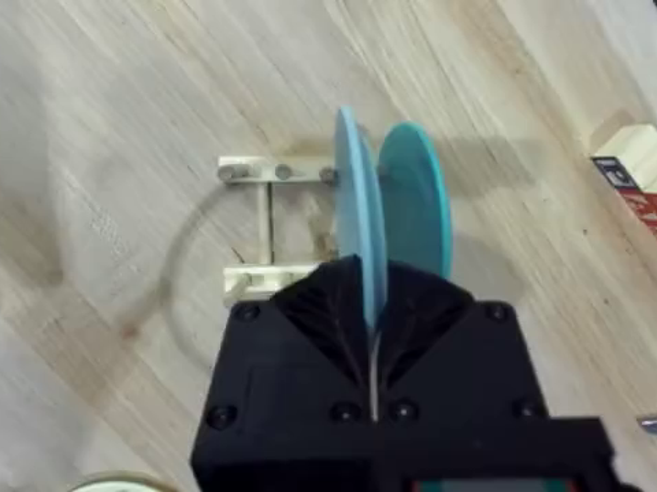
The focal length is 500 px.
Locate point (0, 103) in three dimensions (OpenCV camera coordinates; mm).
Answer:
(-190, -84, 306)

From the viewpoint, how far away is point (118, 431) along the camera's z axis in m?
0.340

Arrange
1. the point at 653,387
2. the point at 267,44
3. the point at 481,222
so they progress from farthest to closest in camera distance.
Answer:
the point at 653,387, the point at 481,222, the point at 267,44

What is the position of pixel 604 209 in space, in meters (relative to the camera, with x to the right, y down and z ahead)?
(0.189, -0.025, 0.329)

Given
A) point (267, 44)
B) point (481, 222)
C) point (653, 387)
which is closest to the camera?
point (267, 44)

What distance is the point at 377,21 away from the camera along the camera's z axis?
1.004 ft

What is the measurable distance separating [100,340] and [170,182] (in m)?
0.111

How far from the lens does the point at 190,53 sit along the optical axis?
0.306 metres

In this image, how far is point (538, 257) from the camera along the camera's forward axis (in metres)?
0.333

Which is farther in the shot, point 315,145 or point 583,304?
point 583,304

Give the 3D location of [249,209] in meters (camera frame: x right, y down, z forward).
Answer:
(-0.049, -0.023, 0.321)

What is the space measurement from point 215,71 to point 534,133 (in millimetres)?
206

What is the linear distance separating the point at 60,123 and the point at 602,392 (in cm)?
40.2

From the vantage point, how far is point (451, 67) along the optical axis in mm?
312

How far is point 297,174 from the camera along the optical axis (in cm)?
30.0

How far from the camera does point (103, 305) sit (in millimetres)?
327

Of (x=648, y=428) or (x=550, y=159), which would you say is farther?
(x=648, y=428)

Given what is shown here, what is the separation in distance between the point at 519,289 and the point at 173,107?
0.253 m

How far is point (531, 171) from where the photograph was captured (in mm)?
324

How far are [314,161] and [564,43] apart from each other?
181 millimetres

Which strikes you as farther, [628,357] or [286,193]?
[628,357]

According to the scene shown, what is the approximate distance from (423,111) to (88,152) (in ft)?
0.678

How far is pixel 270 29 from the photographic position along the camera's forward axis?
30.5 cm
